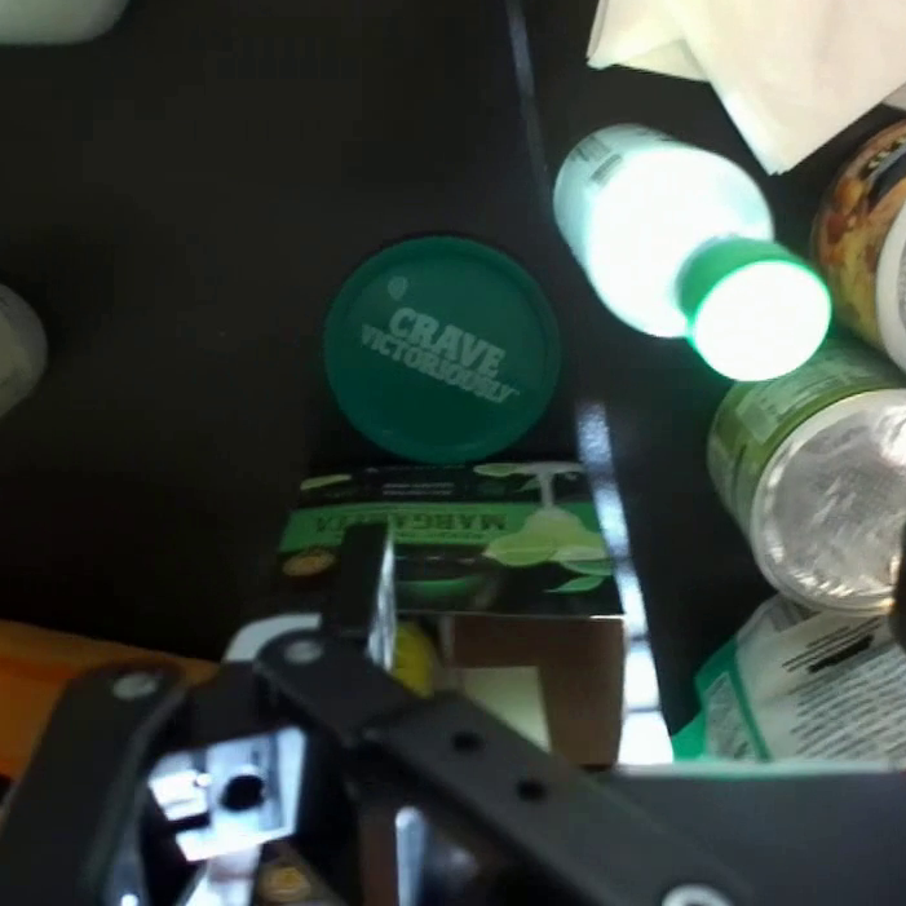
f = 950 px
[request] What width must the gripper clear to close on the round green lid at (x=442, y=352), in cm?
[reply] 8.8
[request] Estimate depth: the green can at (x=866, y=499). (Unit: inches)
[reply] 12.7
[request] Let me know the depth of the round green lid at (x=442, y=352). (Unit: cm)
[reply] 35.1
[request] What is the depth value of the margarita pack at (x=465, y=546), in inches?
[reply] 12.1
